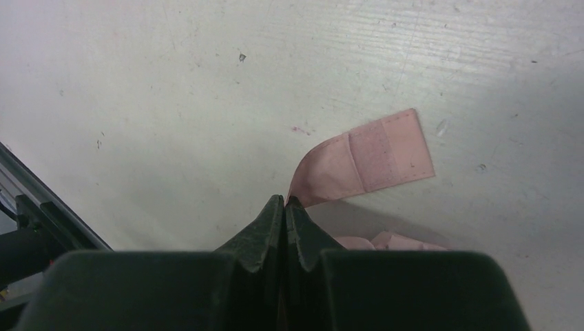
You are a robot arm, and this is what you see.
Prompt: Give the 3D distance separating the surface at (56,197) and the surface at (33,119). Roughly is fine. Write numbers in words.
Response: ten centimetres

Prompt: Which one is farther, camera-wise: the surface at (324,276) or the surface at (418,68)?
Response: the surface at (418,68)

Prompt: Which lies at a shorter distance from the camera: the surface at (33,119) or the surface at (244,179)?
Response: the surface at (244,179)

Prompt: Depth of the surface at (295,229) from the viewer? Roughly is fine. Write numbers in words.
Response: ten centimetres

